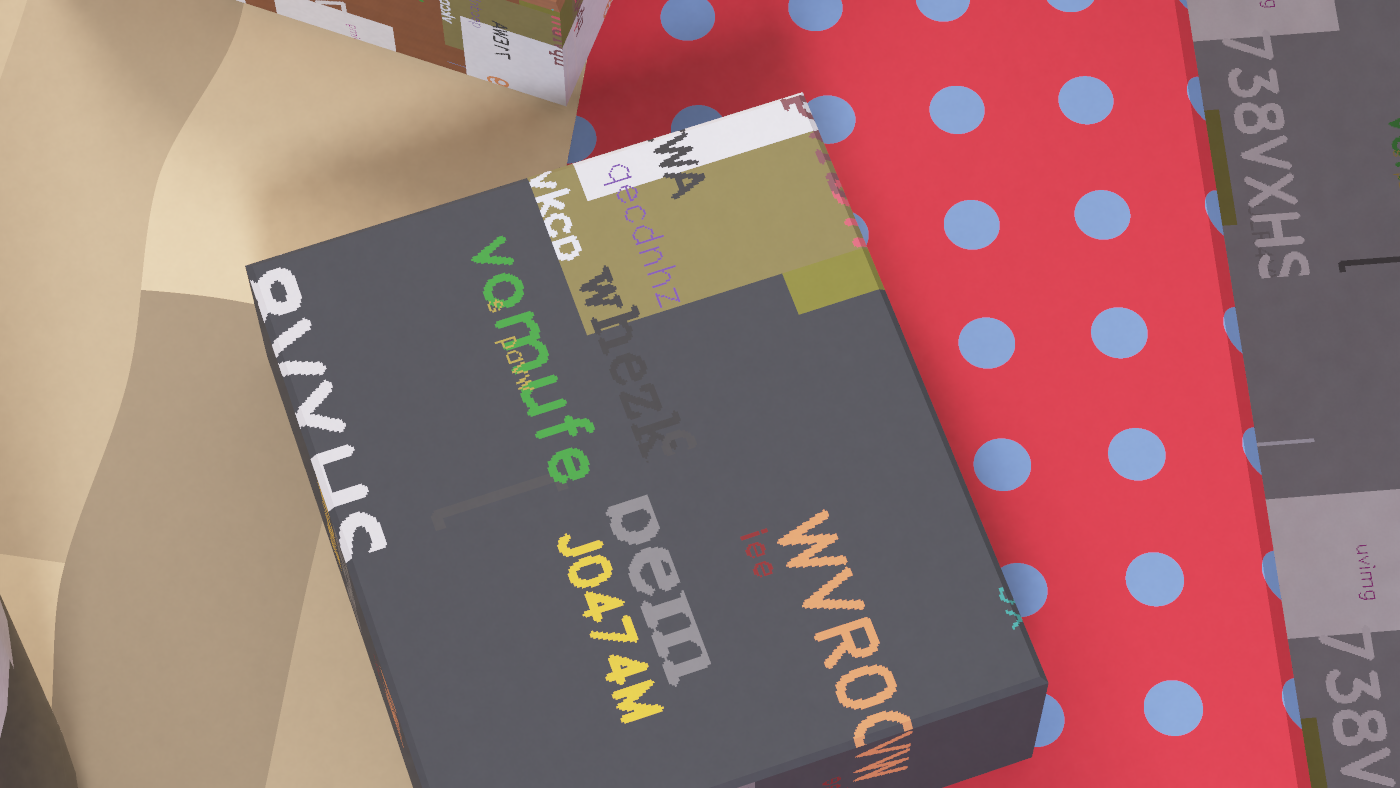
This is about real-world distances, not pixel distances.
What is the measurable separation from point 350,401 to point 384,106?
0.201 ft

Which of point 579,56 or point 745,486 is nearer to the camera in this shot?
point 745,486

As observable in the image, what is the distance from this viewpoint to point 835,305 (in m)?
0.461

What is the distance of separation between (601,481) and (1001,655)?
2.01 inches

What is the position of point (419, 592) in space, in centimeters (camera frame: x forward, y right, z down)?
(44.6, -3.2, 2.3)

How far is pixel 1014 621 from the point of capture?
44.4cm

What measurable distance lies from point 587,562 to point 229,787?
0.179 feet

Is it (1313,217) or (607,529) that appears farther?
(1313,217)

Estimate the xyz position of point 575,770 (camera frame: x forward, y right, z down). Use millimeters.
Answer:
(437, -14, 43)

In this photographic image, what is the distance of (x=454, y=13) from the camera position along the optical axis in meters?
0.491

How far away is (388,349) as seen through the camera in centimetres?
45.9

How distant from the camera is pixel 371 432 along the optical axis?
1.491 feet

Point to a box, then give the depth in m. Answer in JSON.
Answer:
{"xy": [648, 482], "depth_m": 0.452}

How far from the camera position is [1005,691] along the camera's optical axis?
0.441m

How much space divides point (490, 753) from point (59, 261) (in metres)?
0.100

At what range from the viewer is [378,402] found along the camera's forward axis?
0.456m

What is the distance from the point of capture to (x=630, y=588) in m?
0.446

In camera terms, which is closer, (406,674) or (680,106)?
(406,674)
